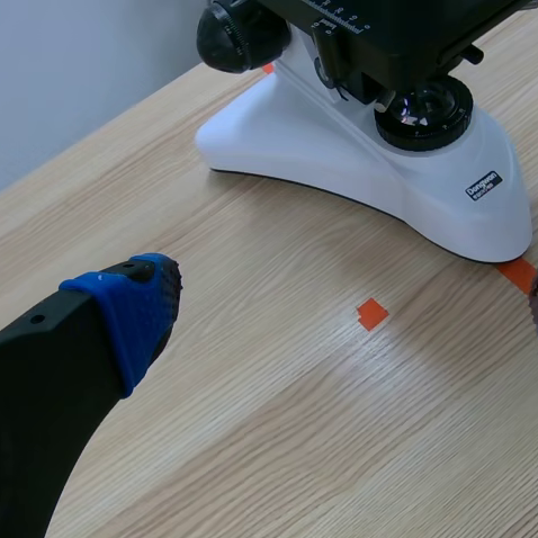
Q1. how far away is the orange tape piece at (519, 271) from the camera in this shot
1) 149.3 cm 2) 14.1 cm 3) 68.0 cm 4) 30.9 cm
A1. 4)

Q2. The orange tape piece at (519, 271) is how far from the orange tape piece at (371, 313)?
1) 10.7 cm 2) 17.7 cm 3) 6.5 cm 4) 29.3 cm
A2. 1)

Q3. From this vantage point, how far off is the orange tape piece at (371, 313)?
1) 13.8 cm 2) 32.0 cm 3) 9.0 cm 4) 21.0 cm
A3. 2)

